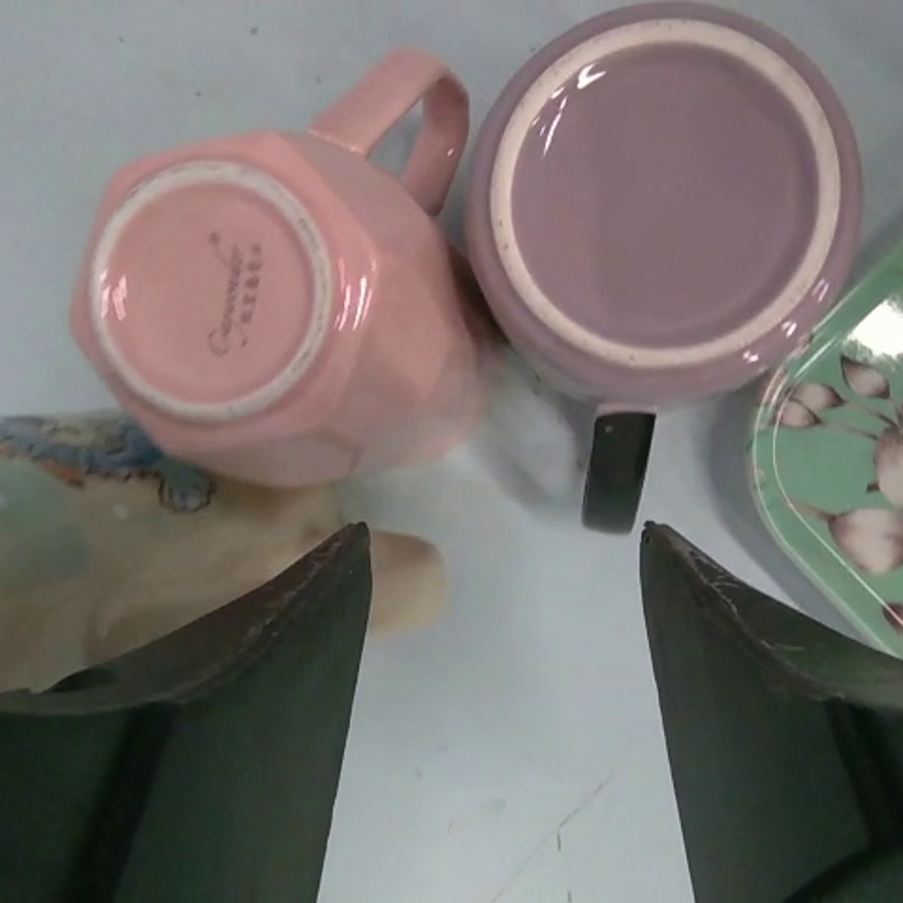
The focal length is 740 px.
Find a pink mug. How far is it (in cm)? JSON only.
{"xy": [271, 311], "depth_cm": 13.4}
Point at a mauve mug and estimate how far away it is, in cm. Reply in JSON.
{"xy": [665, 198], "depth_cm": 15.1}
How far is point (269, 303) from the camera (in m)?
0.134
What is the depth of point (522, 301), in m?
0.154
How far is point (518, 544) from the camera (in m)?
0.242
